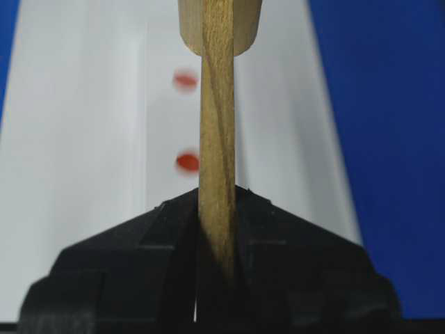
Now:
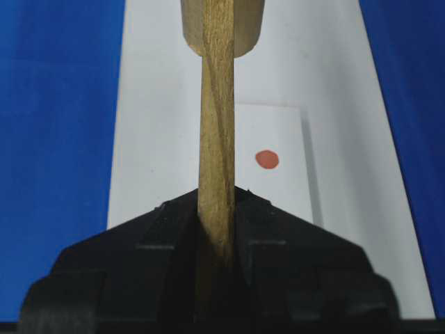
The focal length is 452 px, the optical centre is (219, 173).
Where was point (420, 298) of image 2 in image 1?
[343, 224]
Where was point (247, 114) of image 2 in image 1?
[167, 26]
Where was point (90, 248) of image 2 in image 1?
on the gripper
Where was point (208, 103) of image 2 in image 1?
moved
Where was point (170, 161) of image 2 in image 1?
[77, 75]
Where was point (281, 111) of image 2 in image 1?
hidden
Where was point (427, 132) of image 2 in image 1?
[359, 59]
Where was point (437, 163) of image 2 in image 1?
[367, 90]
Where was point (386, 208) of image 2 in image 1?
[314, 133]
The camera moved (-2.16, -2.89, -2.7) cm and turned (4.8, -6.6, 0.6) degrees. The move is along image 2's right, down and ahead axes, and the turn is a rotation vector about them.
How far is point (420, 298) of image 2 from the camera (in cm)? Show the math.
Same point in image 1: (343, 224)
Lens distortion: small
Corrected for the turn = (343, 224) rotated by (-4.8, 6.6, -0.6) degrees = (404, 264)
Disparity in y = 264 − 298 = -34 px
Pixels from centre = 264 − 173 = 91 px
Depth = (focal length × move down − pixels from centre × move ahead) / disparity = (452 × (-2.89) − 91 × (-2.7)) / (-34) = (-1306.28 − (-245.7)) / (-34) = -1060.58 / (-34) = 31.2 cm
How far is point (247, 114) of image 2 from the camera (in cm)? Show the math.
Same point in image 1: (167, 26)
Lens distortion: small
Corrected for the turn = (167, 26) rotated by (-4.8, 6.6, -0.6) degrees = (219, 68)
Disparity in y = 68 − 114 = -46 px
Pixels from centre = 68 − 173 = -105 px
Depth = (focal length × move down − pixels from centre × move ahead) / disparity = (452 × (-2.89) − (-105) × (-2.7)) / (-46) = (-1306.28 − 283.5) / (-46) = -1589.78 / (-46) = 34.6 cm
